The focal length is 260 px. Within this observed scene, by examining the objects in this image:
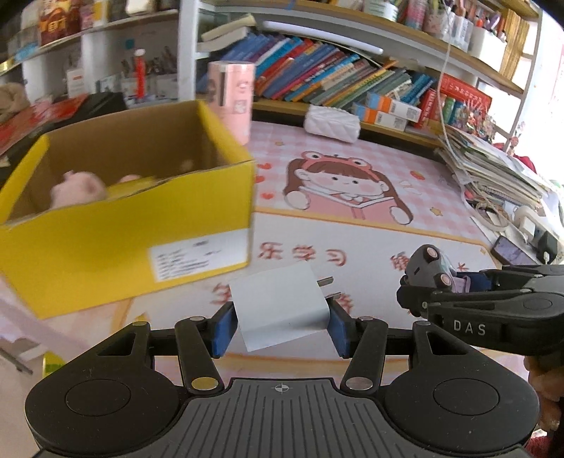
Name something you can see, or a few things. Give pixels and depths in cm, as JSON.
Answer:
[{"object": "pink plush toy", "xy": [79, 188], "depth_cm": 17.7}, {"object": "open yellow cardboard box", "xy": [123, 225], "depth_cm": 16.3}, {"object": "white plug adapter", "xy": [282, 310], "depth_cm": 12.9}, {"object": "pink desk mat", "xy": [352, 229], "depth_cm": 33.2}]

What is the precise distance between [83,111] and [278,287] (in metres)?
0.739

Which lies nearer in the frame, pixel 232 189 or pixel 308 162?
pixel 232 189

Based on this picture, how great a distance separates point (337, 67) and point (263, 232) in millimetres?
532

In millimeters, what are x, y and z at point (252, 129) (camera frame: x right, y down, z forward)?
(-70, -255, 549)

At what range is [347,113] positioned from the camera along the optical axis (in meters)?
0.549

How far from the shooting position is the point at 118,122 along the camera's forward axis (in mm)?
270

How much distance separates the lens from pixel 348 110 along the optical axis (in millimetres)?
632

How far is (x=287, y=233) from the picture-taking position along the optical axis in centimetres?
30.9

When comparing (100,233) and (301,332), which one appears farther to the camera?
(100,233)

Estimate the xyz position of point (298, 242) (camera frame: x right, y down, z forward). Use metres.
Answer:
(0.017, -0.001, 0.301)

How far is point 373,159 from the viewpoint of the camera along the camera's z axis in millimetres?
520

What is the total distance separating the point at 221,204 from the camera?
0.196 metres

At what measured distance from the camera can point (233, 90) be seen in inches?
15.06

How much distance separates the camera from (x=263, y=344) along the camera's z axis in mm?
128

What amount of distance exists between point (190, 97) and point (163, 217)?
541mm

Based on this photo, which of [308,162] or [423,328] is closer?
[423,328]

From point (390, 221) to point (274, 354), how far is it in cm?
25.7
